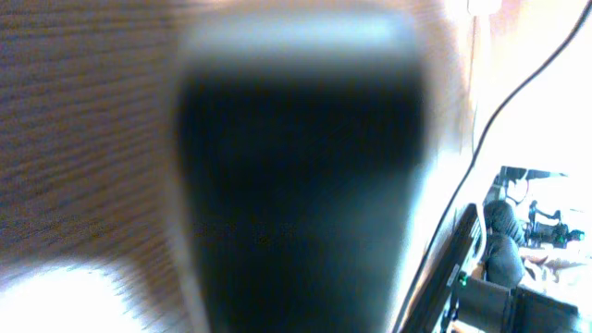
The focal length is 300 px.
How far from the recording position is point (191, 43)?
0.111 meters

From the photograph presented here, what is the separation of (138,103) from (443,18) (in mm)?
326

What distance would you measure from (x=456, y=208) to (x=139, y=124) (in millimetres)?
487

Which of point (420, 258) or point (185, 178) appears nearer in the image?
point (185, 178)

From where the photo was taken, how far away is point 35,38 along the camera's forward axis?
0.079 meters

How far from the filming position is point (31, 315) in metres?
0.087

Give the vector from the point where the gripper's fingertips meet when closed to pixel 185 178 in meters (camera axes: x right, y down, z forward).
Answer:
(-0.043, -0.029, 0.022)

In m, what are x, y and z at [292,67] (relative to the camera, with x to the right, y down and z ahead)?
(-0.003, -0.052, 0.158)

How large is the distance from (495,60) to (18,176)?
0.663 metres

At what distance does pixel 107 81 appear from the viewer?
93mm

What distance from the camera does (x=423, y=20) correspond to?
0.274 m

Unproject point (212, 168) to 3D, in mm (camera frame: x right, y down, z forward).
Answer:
(-36, 1, 127)

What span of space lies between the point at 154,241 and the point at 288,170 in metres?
0.077

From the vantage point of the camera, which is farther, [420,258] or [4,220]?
[420,258]

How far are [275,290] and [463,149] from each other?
0.411 metres

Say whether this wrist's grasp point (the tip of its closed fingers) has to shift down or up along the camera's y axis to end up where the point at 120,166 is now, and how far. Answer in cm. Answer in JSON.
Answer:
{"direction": "up", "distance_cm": 3.4}

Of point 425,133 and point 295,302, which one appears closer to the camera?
point 295,302

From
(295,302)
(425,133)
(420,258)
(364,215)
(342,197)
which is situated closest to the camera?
(295,302)

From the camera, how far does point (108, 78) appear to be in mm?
93

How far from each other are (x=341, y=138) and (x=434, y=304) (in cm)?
29.7

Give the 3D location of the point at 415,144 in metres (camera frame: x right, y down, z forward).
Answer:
(0.118, -0.022, 0.302)

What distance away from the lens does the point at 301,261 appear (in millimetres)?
187

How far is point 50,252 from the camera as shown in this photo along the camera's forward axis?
0.288ft

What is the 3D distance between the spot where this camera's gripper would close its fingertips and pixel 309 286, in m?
0.112

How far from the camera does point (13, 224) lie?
0.265ft

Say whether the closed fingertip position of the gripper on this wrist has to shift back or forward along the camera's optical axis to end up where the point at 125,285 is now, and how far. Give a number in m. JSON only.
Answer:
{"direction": "back", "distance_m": 0.019}

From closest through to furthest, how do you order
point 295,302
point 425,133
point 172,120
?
point 172,120
point 295,302
point 425,133
